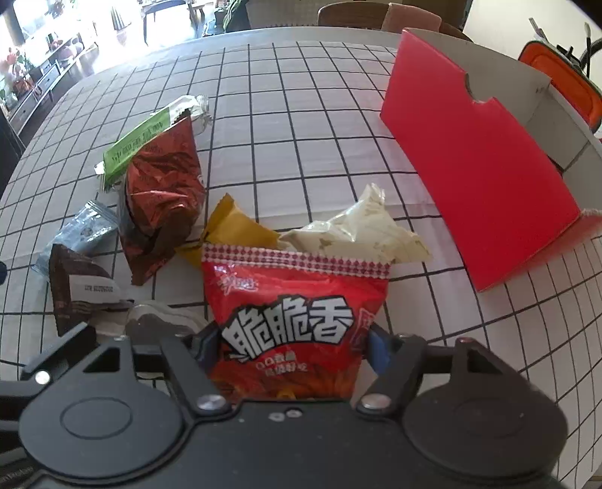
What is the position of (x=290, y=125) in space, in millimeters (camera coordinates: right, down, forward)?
(-5, -128, 253)

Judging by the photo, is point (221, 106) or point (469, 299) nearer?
point (469, 299)

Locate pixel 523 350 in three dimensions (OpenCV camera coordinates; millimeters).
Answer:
(184, 75, 161)

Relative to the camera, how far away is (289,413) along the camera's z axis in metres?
0.05

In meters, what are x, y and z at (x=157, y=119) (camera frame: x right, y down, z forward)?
(-0.126, -0.126, 0.212)

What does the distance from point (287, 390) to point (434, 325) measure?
0.12m

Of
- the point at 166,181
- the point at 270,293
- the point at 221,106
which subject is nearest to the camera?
the point at 270,293

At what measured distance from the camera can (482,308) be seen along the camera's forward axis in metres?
0.18

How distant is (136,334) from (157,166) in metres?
0.11

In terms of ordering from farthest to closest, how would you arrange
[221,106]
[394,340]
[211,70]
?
[211,70] > [221,106] > [394,340]

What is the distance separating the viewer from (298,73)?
0.992ft

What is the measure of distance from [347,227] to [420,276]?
74mm

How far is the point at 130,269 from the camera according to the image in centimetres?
16.9

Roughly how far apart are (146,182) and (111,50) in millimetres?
3897

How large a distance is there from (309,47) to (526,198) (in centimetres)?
38.6

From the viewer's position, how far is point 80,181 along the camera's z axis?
224mm

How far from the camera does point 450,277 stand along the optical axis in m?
0.19

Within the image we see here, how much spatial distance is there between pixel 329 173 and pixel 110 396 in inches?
8.54

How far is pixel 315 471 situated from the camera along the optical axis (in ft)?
0.12

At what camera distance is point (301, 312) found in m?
0.12

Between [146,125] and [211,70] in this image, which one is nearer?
[146,125]

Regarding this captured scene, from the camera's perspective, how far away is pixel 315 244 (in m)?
0.16

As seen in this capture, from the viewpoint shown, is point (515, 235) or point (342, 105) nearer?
point (515, 235)
